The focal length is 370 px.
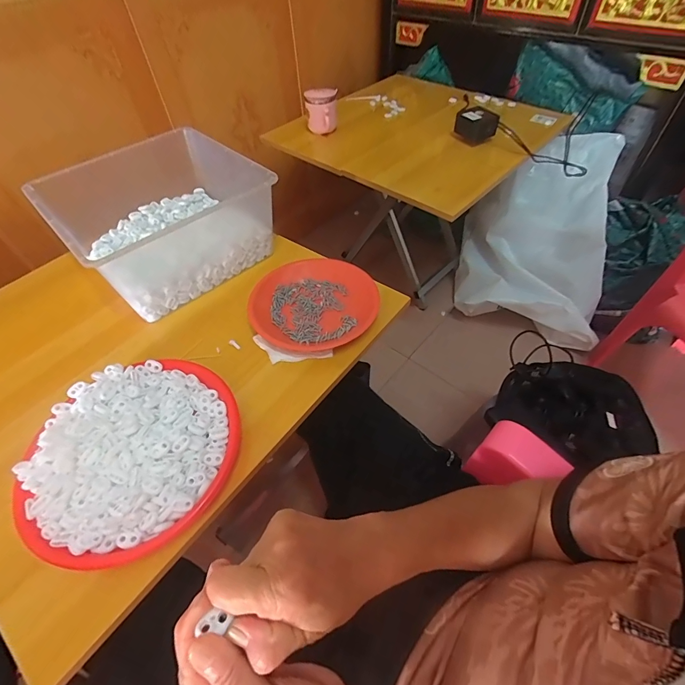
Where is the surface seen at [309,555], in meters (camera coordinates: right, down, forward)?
(-0.021, 0.137, 0.238)

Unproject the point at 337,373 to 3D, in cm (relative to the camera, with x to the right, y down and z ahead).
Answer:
(-0.7, 4.4, 51.8)

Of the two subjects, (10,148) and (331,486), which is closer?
(331,486)

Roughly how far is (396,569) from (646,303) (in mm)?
815

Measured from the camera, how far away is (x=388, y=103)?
1.016 m

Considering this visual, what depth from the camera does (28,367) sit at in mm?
530

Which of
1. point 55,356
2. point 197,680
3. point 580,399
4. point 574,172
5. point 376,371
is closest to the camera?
point 197,680

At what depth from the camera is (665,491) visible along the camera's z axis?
0.257 meters

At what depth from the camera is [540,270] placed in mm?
1021

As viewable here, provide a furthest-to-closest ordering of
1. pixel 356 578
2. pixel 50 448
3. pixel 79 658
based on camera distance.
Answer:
pixel 50 448
pixel 79 658
pixel 356 578

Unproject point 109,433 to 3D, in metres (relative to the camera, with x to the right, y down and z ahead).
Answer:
(-0.259, 0.101, 0.411)

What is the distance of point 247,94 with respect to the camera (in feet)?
3.384

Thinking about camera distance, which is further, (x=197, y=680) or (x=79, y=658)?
(x=79, y=658)

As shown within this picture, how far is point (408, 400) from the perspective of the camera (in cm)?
104.4

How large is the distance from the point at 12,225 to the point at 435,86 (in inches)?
45.68

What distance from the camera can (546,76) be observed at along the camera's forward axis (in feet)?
3.026

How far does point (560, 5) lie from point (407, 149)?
420mm

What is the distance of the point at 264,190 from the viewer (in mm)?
579

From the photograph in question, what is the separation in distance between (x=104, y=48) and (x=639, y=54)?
1.102m

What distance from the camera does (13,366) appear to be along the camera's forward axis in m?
0.520

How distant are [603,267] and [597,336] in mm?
193

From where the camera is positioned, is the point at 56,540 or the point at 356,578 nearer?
the point at 356,578

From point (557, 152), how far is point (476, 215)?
0.278 m
